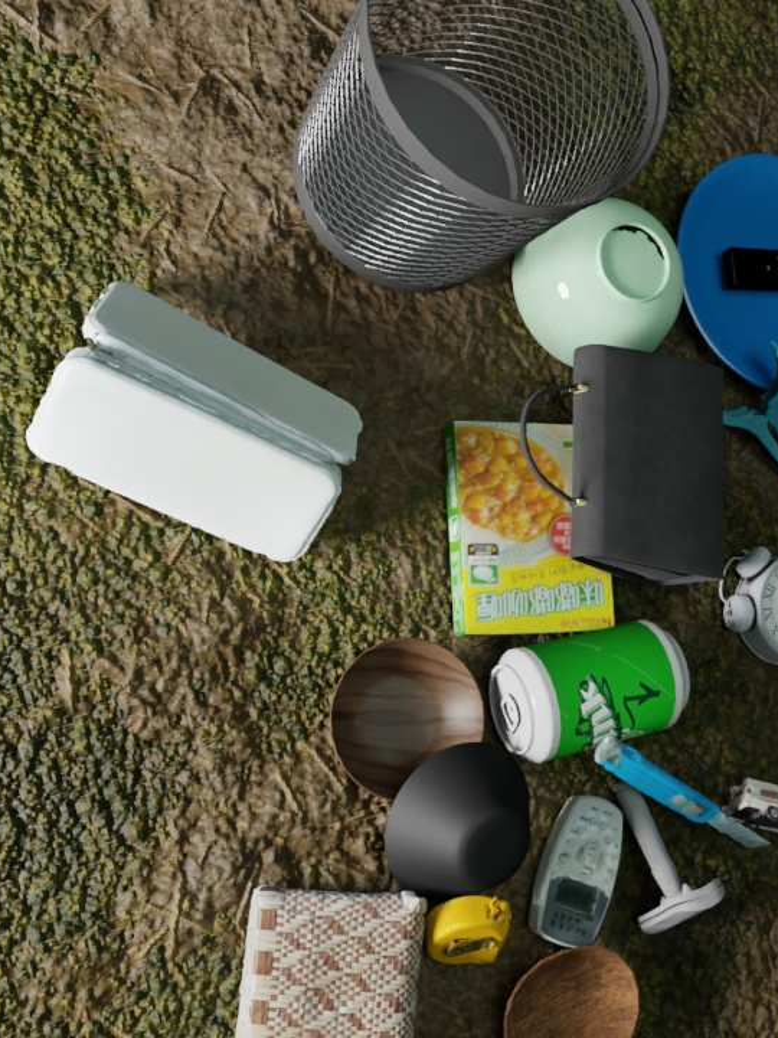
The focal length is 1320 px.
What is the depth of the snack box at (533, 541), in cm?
104.8
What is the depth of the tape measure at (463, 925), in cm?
95.6
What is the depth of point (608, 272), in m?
1.050
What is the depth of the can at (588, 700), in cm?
101.6
